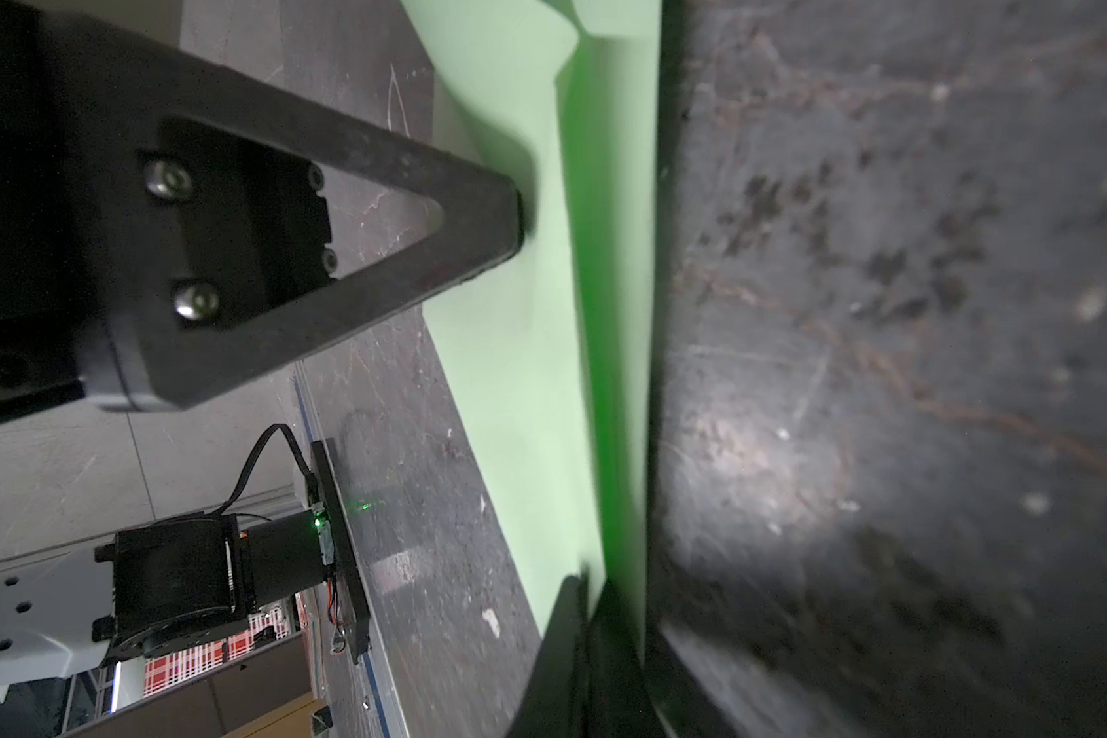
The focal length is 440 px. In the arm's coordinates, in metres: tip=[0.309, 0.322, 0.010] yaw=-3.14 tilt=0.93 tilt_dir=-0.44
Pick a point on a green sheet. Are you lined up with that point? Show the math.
Green sheet: pixel (526, 392)
Going straight down, the gripper lands at: (602, 589)
Error right in the image ≈ -0.026 m
Error up in the image ≈ 0.037 m
Image right, in the arm's axes = (cos(yaw), sin(yaw)) = (cos(-3.14), sin(-3.14)) = (-1.000, -0.002)
Image up, in the arm's axes = (-sin(yaw), cos(yaw)) = (0.002, -1.000)
Move = error right · image right + error up · image up = -0.026 · (-1.000, -0.002) + 0.037 · (0.002, -1.000) = (0.026, -0.037) m
Goal = tip + move = (0.309, 0.322) + (0.026, -0.037) = (0.335, 0.285) m
Length of the move = √(0.026² + (-0.037)²) = 0.045 m
Lined up (within 0.02 m)? 0.045 ≥ 0.02, so no
